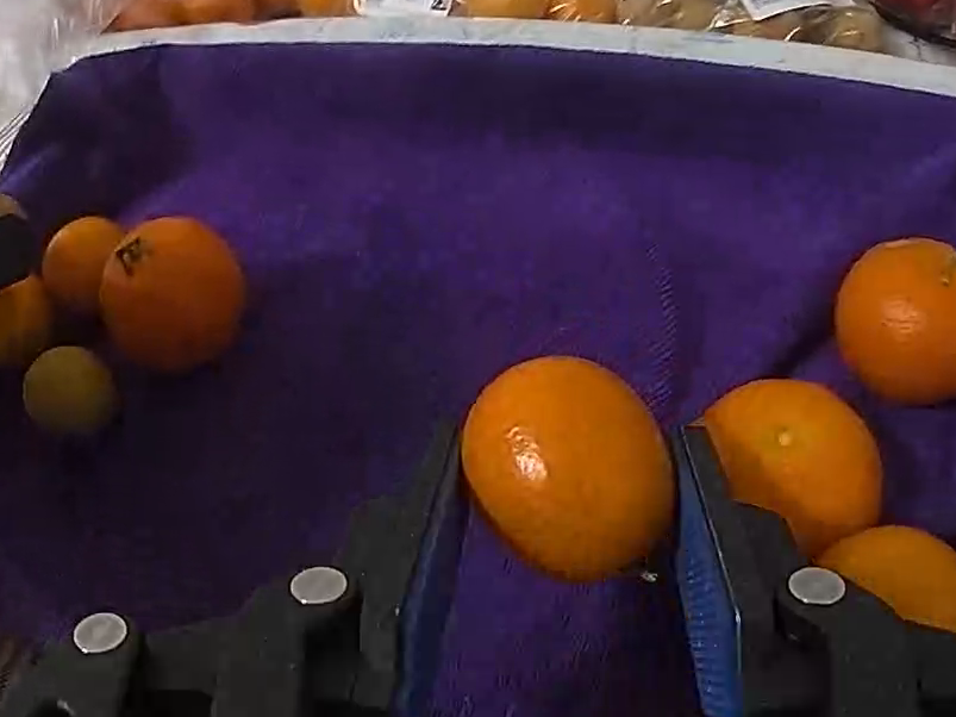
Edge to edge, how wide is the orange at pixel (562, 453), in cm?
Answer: 2.9cm
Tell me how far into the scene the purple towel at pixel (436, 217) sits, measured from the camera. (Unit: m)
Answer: 0.221m
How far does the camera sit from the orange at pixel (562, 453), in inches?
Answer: 4.0in
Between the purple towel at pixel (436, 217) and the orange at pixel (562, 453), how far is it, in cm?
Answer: 13.2cm
